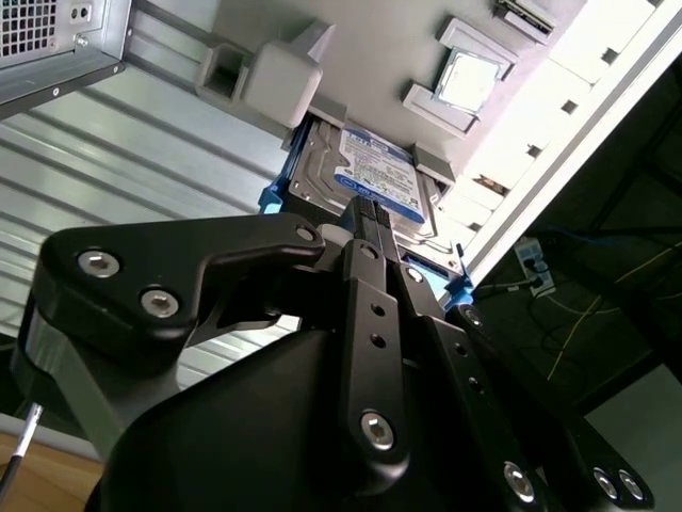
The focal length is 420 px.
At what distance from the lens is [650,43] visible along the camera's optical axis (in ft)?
0.953

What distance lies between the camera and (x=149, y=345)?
0.067 meters

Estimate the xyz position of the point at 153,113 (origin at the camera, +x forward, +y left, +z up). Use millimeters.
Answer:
(339, 150, 113)

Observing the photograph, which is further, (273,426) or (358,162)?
(358,162)

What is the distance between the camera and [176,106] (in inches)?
13.16

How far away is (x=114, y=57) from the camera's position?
1.006 feet

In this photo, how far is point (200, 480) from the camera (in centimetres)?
5.4

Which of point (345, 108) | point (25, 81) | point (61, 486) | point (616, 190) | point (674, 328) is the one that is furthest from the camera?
point (674, 328)

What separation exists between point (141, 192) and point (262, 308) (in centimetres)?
32.4

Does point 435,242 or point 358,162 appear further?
point 358,162

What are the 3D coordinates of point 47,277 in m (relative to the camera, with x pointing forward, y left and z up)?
(0.067, 0.047, -0.004)

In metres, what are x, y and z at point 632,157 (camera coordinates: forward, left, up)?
(1.100, -0.772, 0.255)

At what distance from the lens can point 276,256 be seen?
0.336 feet

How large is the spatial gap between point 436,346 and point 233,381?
0.046 metres

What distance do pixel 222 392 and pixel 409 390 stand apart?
4.0 cm

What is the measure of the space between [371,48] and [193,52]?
13.2 cm

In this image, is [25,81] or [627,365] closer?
[25,81]

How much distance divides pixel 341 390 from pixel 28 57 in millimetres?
275

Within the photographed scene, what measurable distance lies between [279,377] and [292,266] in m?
0.038

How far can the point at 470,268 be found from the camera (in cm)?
40.4

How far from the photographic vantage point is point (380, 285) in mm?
115

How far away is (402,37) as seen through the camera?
292 millimetres

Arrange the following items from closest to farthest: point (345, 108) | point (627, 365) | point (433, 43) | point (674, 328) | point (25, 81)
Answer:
1. point (25, 81)
2. point (433, 43)
3. point (345, 108)
4. point (674, 328)
5. point (627, 365)
